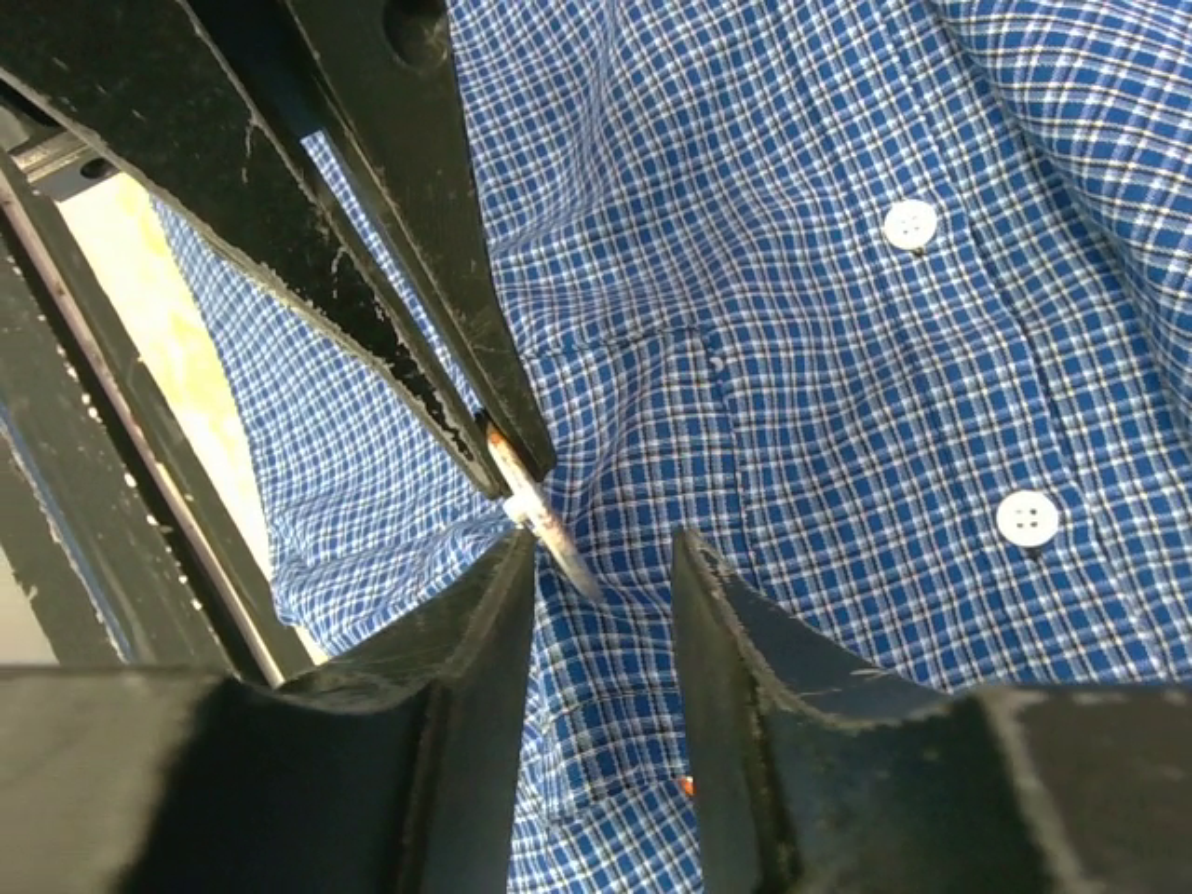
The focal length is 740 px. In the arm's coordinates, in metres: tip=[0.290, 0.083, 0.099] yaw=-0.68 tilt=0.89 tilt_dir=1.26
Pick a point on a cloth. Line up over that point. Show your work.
Cloth: pixel (779, 382)
Going straight down, the gripper lands at: (678, 515)
Offset right in the image ≈ 0.022 m
Offset up in the image ≈ 0.035 m
Image right, in the arm's axes = (cos(yaw), sin(yaw)) = (cos(-0.68), sin(-0.68)) = (0.778, -0.629)
Image up, in the arm's axes = (-sin(yaw), cos(yaw)) = (0.629, 0.778)
Move = offset right × image right + offset up × image up = 0.022 × (0.778, -0.629) + 0.035 × (0.629, 0.778) = (0.039, 0.013) m
Goal = tip + move = (0.290, 0.083) + (0.039, 0.013) = (0.329, 0.096) m
Distance to move = √(0.039² + 0.013²) = 0.041 m
Lined up to begin with (within 0.02 m)? 0.041 ≥ 0.02, so no
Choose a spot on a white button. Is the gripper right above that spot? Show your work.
White button: pixel (1029, 513)
Going straight down, the gripper lands at: (678, 515)
Offset right in the image ≈ 0.083 m
Offset up in the image ≈ 0.003 m
Image right, in the arm's axes = (cos(yaw), sin(yaw)) = (cos(-0.68), sin(-0.68)) = (0.778, -0.629)
Image up, in the arm's axes = (-sin(yaw), cos(yaw)) = (0.629, 0.778)
Move = offset right × image right + offset up × image up = 0.083 × (0.778, -0.629) + 0.003 × (0.629, 0.778) = (0.066, -0.050) m
Goal = tip + move = (0.290, 0.083) + (0.066, -0.050) = (0.356, 0.033) m
Distance to move = √(0.066² + (-0.050)²) = 0.083 m
Lined up (within 0.02 m)? 0.083 ≥ 0.02, so no
